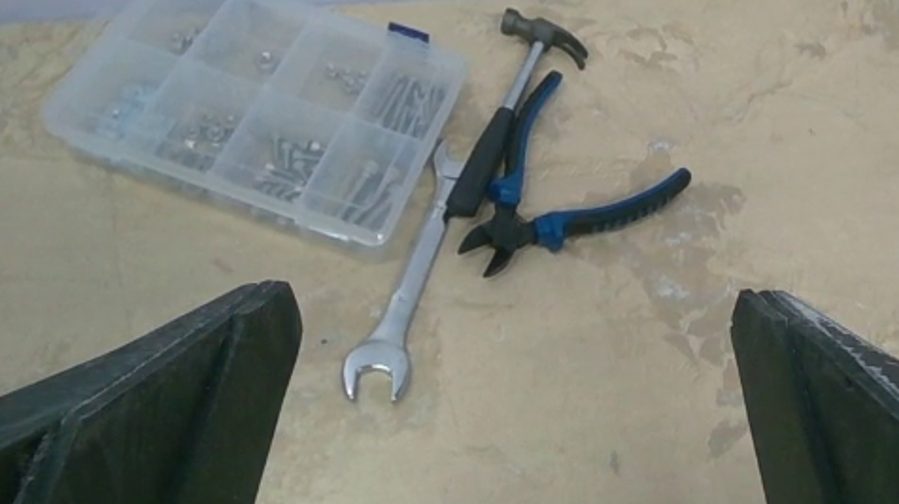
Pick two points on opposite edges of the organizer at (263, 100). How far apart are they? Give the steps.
Real span ≈ 20.1 cm
Edges: (93, 44), (426, 155)
Apparent span = √((426 − 93)² + (155 − 44)²) = 351 px
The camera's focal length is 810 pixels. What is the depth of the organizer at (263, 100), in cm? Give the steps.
Depth = focal length × real span ÷ apparent span = 810 × 20.1 ÷ 351 = 46.4 cm
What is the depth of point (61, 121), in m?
0.44
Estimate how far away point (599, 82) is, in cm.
55.9
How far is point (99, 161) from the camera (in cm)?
46.9
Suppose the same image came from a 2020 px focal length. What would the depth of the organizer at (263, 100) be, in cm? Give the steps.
Depth = focal length × real span ÷ apparent span = 2020 × 20.1 ÷ 351 = 115.7 cm
